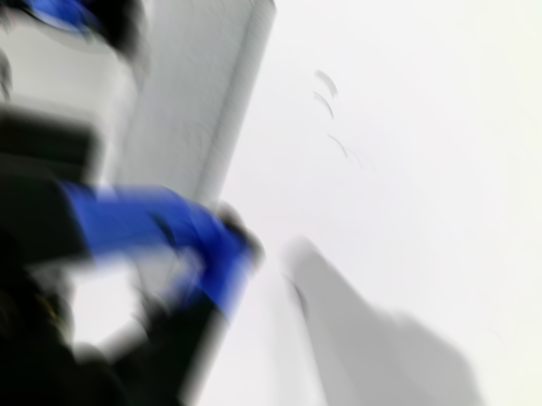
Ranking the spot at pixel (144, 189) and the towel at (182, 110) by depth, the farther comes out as the spot at pixel (144, 189).
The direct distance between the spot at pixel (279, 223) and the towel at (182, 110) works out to 17 centimeters.
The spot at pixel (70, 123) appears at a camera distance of 201 centimeters.
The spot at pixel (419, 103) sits 12 centimeters from the camera.
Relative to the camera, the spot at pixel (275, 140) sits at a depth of 18 centimeters.
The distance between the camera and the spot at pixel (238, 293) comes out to 19 centimeters.
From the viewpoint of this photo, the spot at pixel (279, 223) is 17 centimeters away.
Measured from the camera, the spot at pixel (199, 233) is 11 centimeters away.
